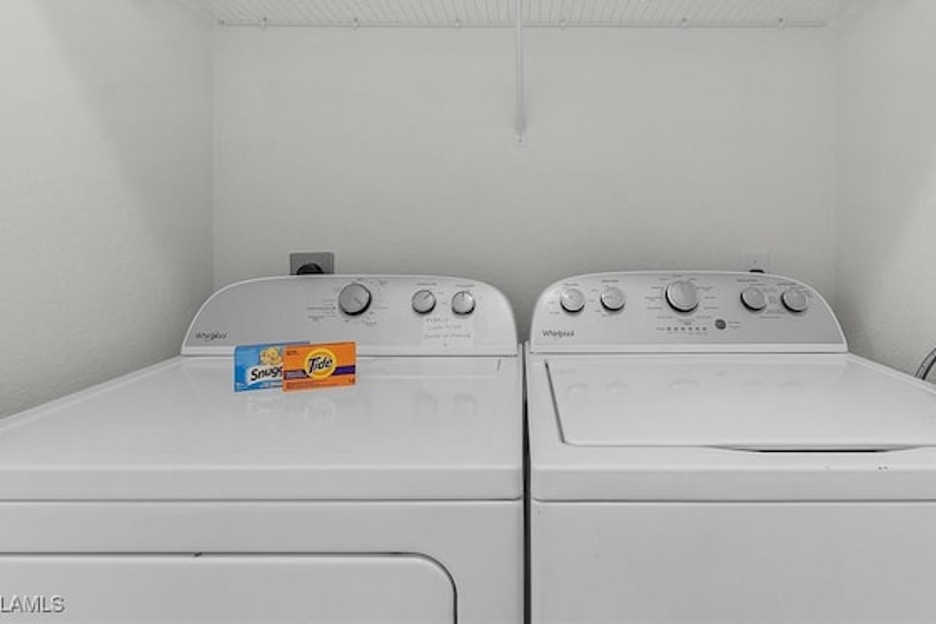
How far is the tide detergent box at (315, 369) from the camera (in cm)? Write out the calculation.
Opposite edges: (281, 369), (356, 363)
True size ≈ 13.1 cm
Size in pixels = √((356 - 281)² + (369 - 363)²) = 75 px
Focal length ≈ 620 px
Distance = focal length × true size / size in pixels = 620 × 13.1 / 75 = 108.3 cm
